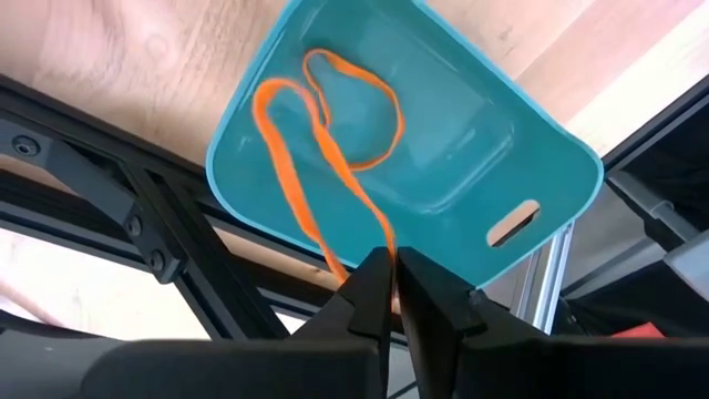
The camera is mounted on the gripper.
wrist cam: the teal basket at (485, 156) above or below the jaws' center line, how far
Up 0.9 cm
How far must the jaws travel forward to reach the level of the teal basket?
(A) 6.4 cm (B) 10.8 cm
(B) 10.8 cm
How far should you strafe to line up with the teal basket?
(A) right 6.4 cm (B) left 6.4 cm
(A) right 6.4 cm
